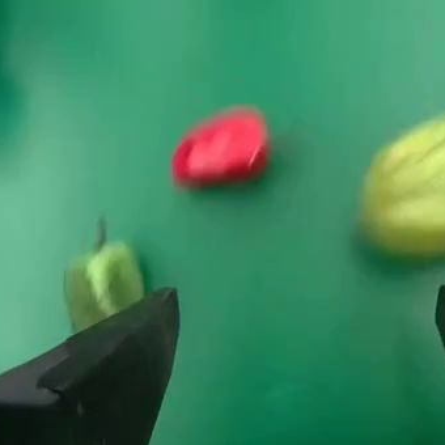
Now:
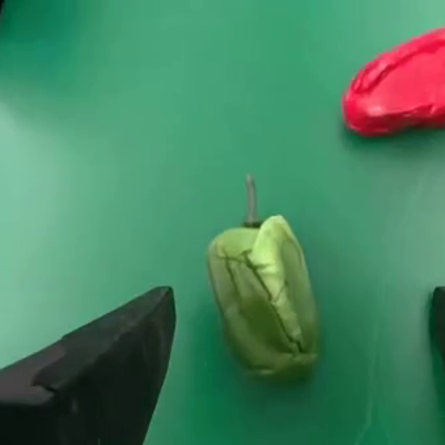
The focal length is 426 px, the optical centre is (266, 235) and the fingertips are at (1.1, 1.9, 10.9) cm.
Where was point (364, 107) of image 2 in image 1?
[185, 166]
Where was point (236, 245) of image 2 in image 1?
[83, 263]
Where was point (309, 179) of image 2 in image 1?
[154, 215]
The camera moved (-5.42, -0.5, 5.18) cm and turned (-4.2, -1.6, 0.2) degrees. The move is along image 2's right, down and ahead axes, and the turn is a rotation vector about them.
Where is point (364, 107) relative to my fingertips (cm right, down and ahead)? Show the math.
Match in image 1: (185, 166)
Lens distortion: small
Corrected for the turn = (185, 166) rotated by (4.2, 1.6, -0.2) degrees = (196, 134)
Disparity in x = 196 - 364 = -168 px
Pixels from centre = 196 - 266 = -70 px
Depth = (focal length × move right - pixels from centre × move ahead) / disparity = (426 × (-5.42) - (-70) × 5.18) / (-168) = (-2308.92 - (-362.6)) / (-168) = -1946.32 / (-168) = 11.6 cm
Right of the camera = (x - centre x) × depth / focal length = (364 - 266) × 11.6 / 426 = 2.7 cm
Down from the camera = (y - centre y) × depth / focal length = (107 - 235) × 11.6 / 426 = -3.5 cm
From the fingertips = (right, down, depth) - fingertips = (2.7, -3.5, 11.6) - (1.1, 1.9, 10.9) = (1.6, -5.4, 0.7) cm
Between the fingers? no
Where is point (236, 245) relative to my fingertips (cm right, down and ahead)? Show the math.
Match in image 1: (83, 263)
Lens distortion: small
Corrected for the turn = (83, 263) rotated by (4.2, 1.6, -0.2) degrees = (97, 232)
Disparity in x = 97 - 236 = -139 px
Pixels from centre = 97 - 266 = -169 px
Depth = (focal length × move right - pixels from centre × move ahead) / disparity = (426 × (-5.42) - (-169) × 5.18) / (-139) = (-2308.92 - (-875.42)) / (-139) = -1433.5 / (-139) = 10.3 cm
Right of the camera = (x - centre x) × depth / focal length = (236 - 266) × 10.3 / 426 = -0.7 cm
Down from the camera = (y - centre y) × depth / focal length = (245 - 235) × 10.3 / 426 = 0.2 cm
From the fingertips = (right, down, depth) - fingertips = (-0.7, 0.2, 10.3) - (1.1, 1.9, 10.9) = (-1.8, -1.7, -0.6) cm
Between the fingers? maybe
